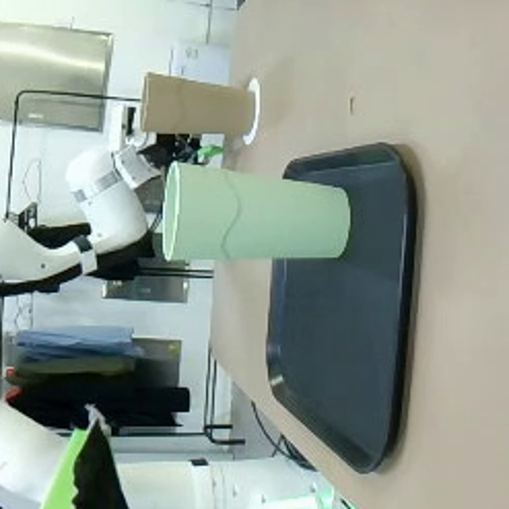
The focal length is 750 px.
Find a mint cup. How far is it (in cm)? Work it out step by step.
Pixel: (223, 213)
Endpoints: (256, 178), (256, 258)
Size in the image = 258 - 178 = 80 px
True size: about 7.0 cm
Distance = focal length * true size / size in the image = 750 * 7.0 / 80 = 65.6 cm
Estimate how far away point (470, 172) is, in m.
0.476
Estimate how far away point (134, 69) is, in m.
4.365
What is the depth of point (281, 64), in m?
0.927
